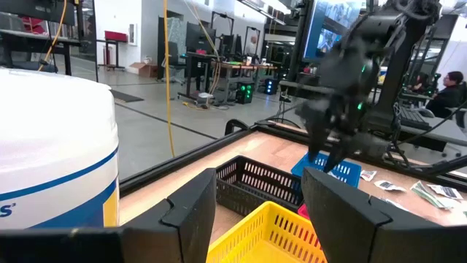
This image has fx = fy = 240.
(1) Which side of the frame, left or right, is free of the blue tray @ (347, 170)?
Solution: left
(2) If the blue tray @ (347, 170) swapped spots with whatever lies at the centre of the frame, would the blue tray @ (347, 170) head left or right?
Solution: left
